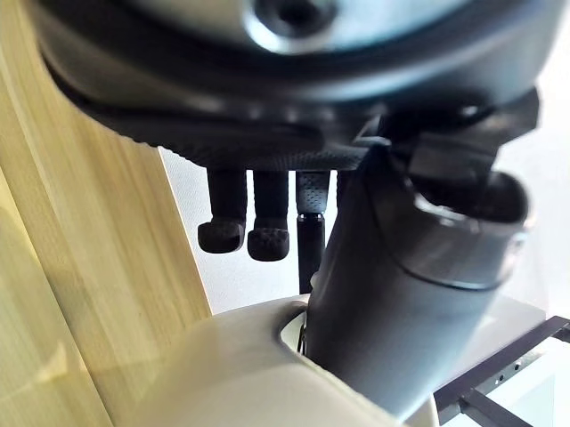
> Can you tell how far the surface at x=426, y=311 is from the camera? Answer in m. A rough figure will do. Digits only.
0.05
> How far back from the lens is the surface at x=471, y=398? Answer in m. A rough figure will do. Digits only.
0.34
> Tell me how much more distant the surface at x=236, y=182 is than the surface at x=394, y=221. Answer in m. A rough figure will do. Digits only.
0.07
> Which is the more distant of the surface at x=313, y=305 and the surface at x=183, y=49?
surface at x=313, y=305
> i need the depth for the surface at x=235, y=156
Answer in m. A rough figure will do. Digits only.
0.07
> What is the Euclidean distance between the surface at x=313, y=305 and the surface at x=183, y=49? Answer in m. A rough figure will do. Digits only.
0.06
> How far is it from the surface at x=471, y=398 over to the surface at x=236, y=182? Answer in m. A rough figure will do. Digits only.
0.42
